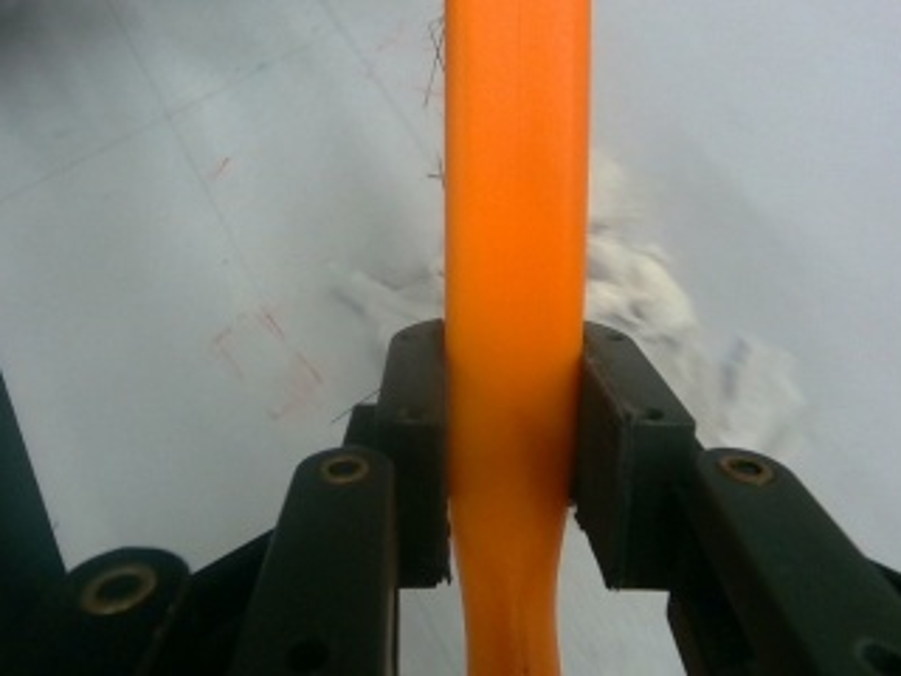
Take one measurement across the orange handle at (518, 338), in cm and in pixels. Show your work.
Actual size ≈ 2.0 cm
Edge pixels: (449, 338), (581, 338)
Apparent size = 581 - 449 = 132 px
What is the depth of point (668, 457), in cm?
7.5
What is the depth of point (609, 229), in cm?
25.1
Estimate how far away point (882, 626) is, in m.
0.049
